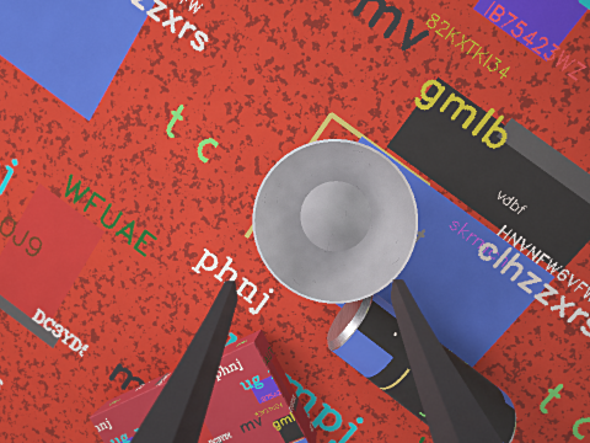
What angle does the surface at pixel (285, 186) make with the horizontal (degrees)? around 63 deg
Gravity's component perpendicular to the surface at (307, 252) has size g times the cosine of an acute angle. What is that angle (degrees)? around 61 deg
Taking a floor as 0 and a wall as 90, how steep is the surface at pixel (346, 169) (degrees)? around 62 deg
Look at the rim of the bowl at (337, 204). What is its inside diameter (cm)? around 10.4 cm
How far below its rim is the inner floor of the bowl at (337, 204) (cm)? around 4.6 cm
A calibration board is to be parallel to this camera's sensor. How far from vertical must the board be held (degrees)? around 78 deg
